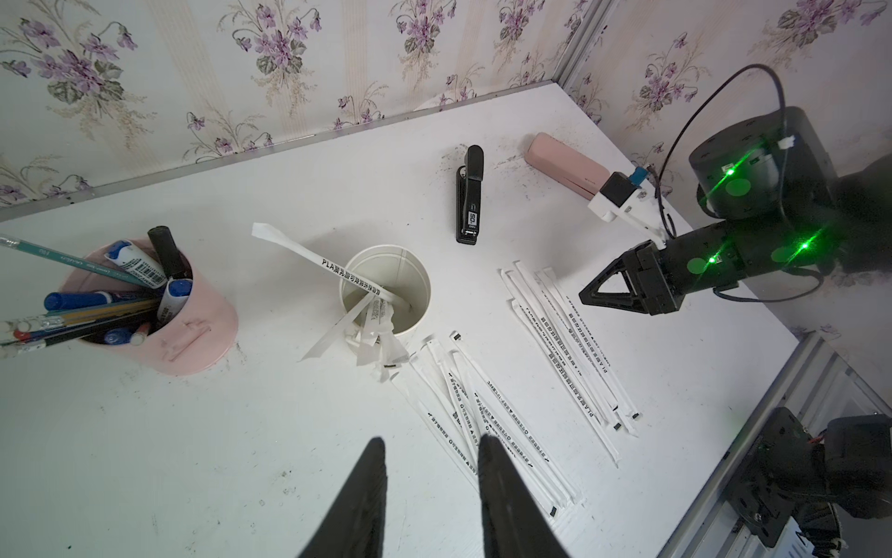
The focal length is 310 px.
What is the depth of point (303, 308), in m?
0.399
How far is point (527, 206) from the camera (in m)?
0.565
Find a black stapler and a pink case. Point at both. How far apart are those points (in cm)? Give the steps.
Black stapler: at (468, 175), depth ≈ 49.3 cm
Pink case: at (549, 156), depth ≈ 59.6 cm
Gap in the image plane ≈ 17.6 cm
Depth gap = 59.6 - 49.3 = 10.3 cm
Total distance = sqrt(gap in the image plane^2 + depth gap^2) = sqrt(17.6^2 + 10.3^2) = 20.4 cm
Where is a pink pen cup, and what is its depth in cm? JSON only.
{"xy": [181, 349], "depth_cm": 28.6}
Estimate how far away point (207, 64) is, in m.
0.396
